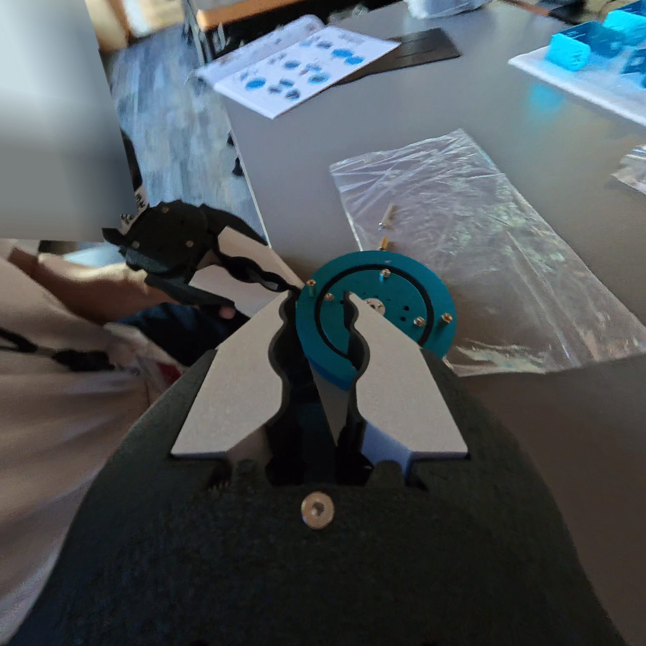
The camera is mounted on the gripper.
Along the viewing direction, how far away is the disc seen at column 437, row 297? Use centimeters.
20.2 cm from the camera.
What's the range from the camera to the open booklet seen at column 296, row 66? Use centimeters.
I'd estimate 50.3 cm.
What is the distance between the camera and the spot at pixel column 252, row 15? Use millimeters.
865 mm, roughly.
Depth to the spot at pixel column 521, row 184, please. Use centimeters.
Maybe 28.6 cm.
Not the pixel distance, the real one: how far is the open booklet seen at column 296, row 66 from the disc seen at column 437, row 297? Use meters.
About 0.562 m apart.
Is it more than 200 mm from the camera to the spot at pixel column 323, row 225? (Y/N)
Y
